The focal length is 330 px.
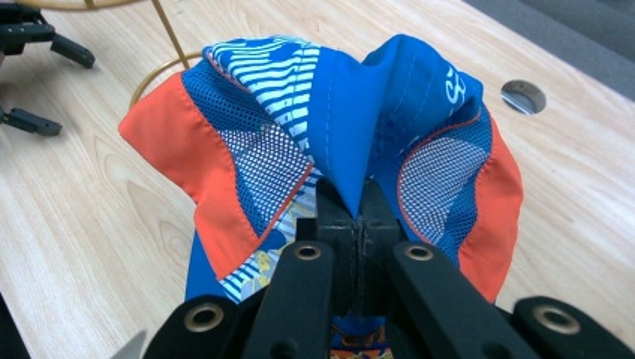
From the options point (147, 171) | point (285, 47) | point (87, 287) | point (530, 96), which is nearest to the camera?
point (285, 47)

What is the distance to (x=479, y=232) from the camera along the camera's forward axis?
5.02 inches

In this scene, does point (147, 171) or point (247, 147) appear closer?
point (247, 147)

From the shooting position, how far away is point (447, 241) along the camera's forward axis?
0.128 meters

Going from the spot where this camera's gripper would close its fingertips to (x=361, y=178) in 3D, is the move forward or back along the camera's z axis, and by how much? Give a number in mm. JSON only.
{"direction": "back", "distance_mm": 19}

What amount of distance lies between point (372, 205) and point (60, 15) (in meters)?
0.531

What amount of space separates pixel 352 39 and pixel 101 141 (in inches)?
12.17

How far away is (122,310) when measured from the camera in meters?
0.261

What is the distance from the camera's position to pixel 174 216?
298mm

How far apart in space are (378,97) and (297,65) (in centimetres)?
2.8

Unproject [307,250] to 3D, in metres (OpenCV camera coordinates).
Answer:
(-0.002, 0.016, 0.073)

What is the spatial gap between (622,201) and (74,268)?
1.654 ft

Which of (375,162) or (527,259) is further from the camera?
(527,259)

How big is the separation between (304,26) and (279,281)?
0.417 metres

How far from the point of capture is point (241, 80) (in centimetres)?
10.1

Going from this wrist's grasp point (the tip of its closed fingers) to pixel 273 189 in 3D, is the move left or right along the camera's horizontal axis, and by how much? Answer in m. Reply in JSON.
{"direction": "left", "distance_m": 0.025}

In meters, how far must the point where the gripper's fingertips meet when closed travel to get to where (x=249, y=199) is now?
0.039

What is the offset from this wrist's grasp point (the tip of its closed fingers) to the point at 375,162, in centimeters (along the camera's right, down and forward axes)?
(1.3, -1.3, 1.1)

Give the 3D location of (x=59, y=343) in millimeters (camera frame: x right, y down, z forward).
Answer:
(-199, 127, 250)

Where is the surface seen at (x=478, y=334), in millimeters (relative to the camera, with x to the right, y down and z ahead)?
(24, 23, 48)

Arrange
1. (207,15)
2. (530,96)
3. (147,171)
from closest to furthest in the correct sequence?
(147,171) → (530,96) → (207,15)

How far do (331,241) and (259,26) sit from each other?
0.404m

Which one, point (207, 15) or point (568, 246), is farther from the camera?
point (207, 15)

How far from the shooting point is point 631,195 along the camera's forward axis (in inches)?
12.32

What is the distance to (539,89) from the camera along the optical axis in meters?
0.374

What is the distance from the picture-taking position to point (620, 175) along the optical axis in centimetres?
32.3

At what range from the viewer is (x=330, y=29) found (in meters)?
0.416
